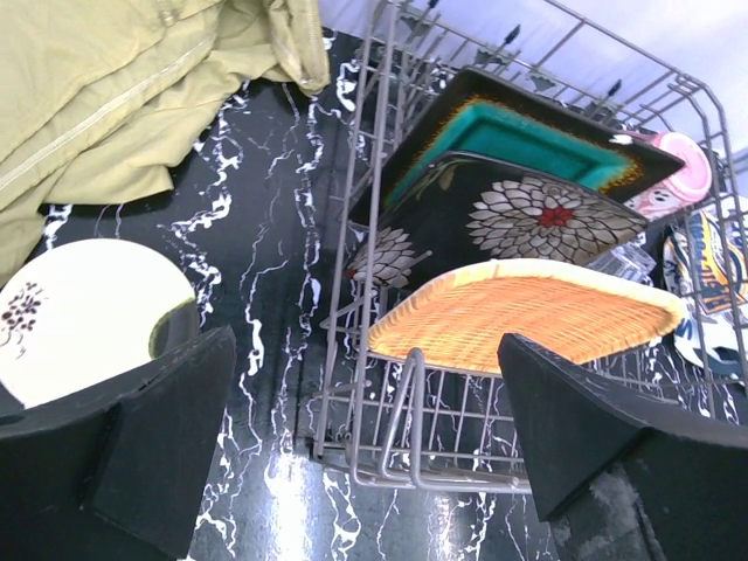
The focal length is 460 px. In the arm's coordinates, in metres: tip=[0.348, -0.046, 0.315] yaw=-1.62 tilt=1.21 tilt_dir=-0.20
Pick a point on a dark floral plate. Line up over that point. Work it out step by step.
Dark floral plate: at (482, 209)
Spot straight below the gripper: (247, 400)
Offset right in the picture ≈ 0.147 m
Offset up in the picture ≈ 0.141 m
Picture right, in the arm's axes = (cos(yaw), sin(yaw)) = (cos(-1.62), sin(-1.62)) = (-0.049, -0.999)
Picture up, in the arm's axes = (-sin(yaw), cos(yaw)) = (0.999, -0.049)
Move = offset right × picture right + offset up × picture up = 0.147 × (-0.049, -0.999) + 0.141 × (0.999, -0.049) = (0.134, -0.154) m
New position = tip + move = (0.348, -0.046) + (0.134, -0.154) = (0.482, -0.200) m
Distance to move = √(0.134² + (-0.154)²) = 0.204 m
Already lined up (within 0.02 m)? 0.204 ≥ 0.02, so no
